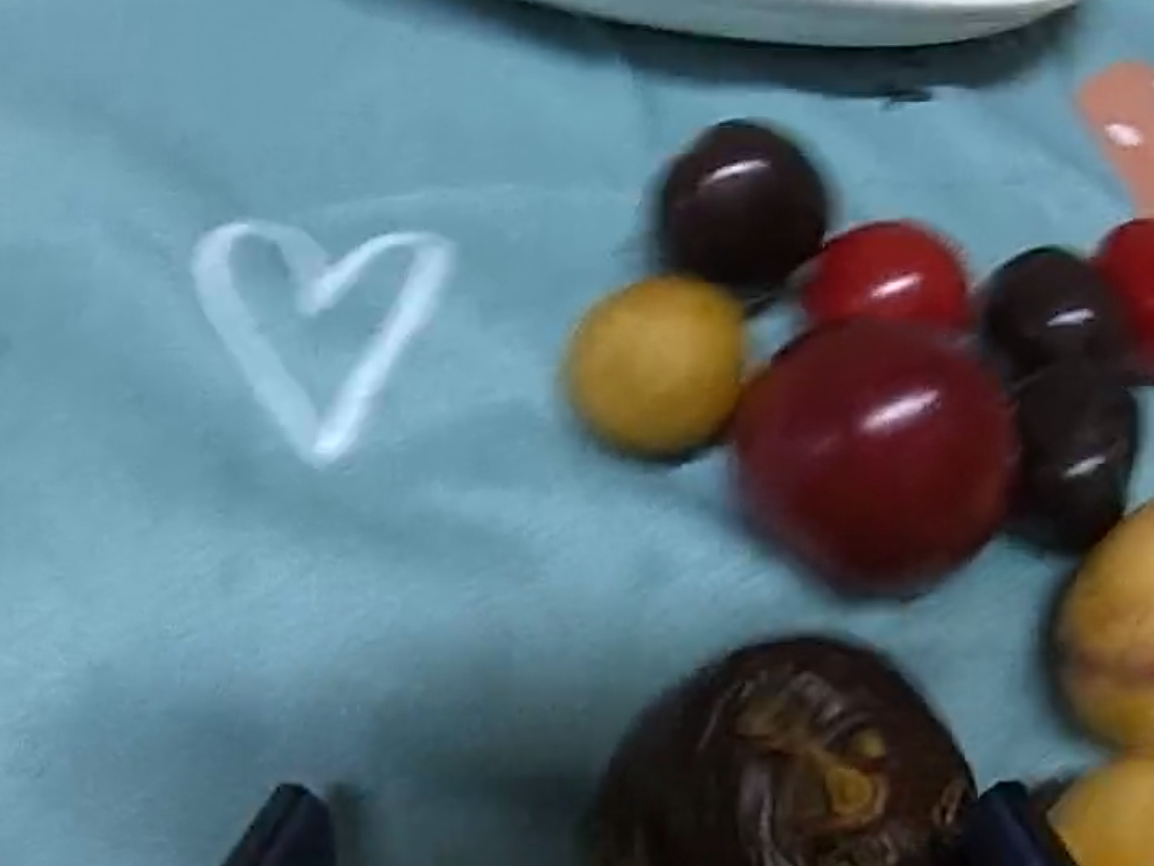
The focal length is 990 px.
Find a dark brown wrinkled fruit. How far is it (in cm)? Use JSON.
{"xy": [787, 808], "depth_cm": 11.0}
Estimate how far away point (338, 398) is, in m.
0.150
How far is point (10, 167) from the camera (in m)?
0.162
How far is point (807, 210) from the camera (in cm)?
15.4
